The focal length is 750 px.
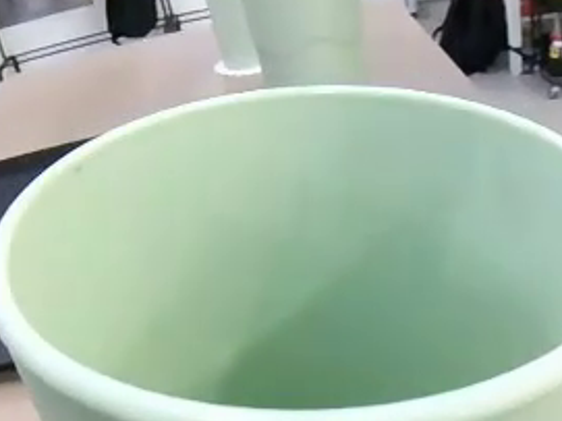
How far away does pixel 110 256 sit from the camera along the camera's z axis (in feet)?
0.348

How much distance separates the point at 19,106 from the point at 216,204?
2.929ft

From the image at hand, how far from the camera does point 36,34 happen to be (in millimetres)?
4216

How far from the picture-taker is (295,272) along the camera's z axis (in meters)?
0.125

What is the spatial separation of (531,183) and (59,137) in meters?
0.747

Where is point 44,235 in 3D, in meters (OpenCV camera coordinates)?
(-0.030, 0.003, 0.093)

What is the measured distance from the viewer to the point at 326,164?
0.118 m

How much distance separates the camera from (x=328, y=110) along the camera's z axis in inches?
4.56

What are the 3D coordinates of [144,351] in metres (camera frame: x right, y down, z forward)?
(-0.021, 0.022, 0.115)

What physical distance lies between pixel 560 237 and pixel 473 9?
11.296ft

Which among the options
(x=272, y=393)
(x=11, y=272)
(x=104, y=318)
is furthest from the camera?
(x=272, y=393)

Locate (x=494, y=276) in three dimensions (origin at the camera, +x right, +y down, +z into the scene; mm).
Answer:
(32, 10, 110)

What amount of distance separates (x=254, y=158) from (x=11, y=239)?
1.71 inches

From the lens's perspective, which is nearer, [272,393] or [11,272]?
[11,272]

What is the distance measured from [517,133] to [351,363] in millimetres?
53

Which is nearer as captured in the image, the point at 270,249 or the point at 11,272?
the point at 11,272

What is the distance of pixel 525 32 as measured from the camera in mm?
3066

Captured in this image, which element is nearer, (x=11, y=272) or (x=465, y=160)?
(x=11, y=272)

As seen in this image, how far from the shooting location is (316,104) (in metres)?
0.116

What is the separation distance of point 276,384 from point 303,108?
1.97 inches

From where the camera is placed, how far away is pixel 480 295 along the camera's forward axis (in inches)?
4.47

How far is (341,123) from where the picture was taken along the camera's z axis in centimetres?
11.6

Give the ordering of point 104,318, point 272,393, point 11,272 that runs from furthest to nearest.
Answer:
point 272,393, point 104,318, point 11,272
